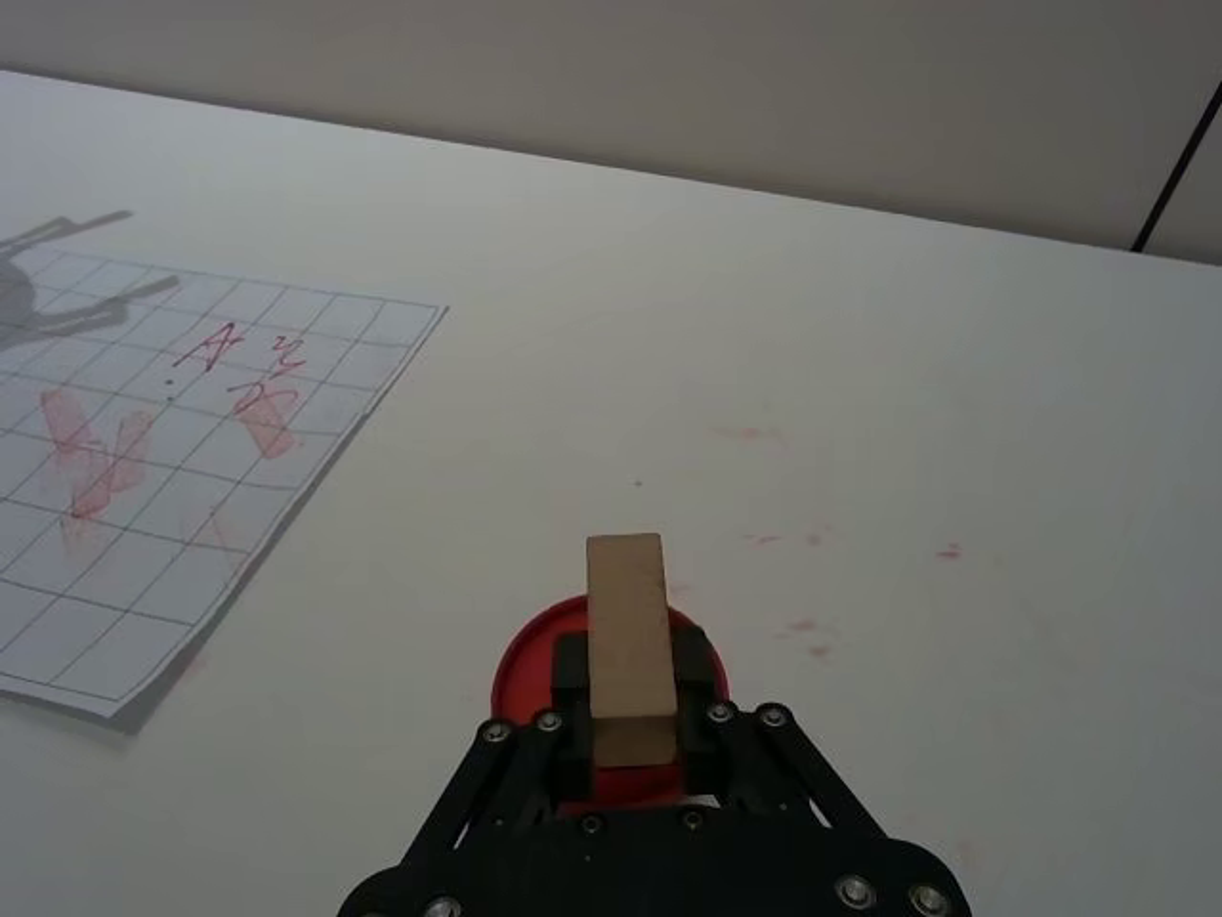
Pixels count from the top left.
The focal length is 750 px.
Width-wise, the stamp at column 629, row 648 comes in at 0.018 meters.
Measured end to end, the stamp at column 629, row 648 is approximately 0.050 meters.
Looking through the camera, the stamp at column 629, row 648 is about 0.161 meters away.
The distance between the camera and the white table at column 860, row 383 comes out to 0.306 meters.
